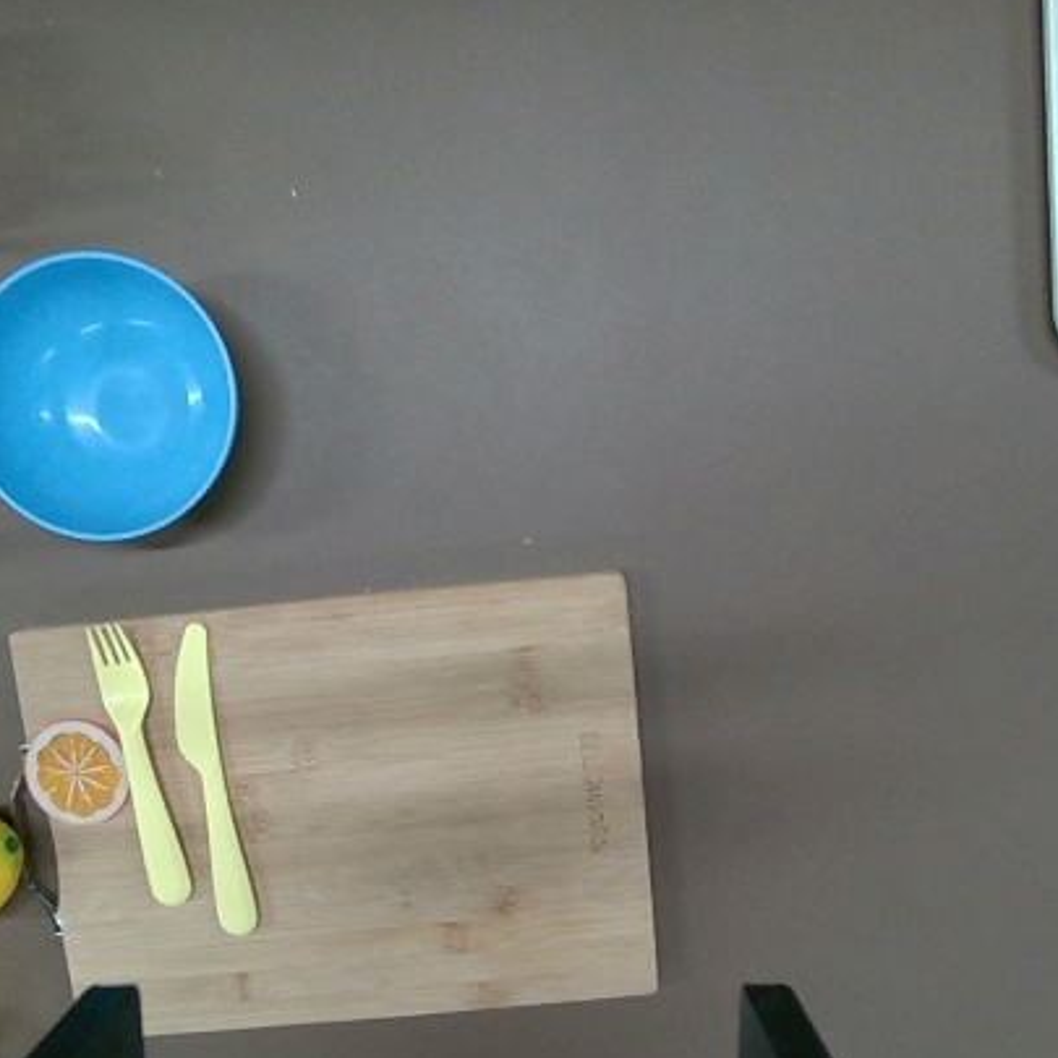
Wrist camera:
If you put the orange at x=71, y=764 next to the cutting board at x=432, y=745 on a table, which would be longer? The cutting board.
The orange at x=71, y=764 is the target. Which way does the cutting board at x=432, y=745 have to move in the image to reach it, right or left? Left.
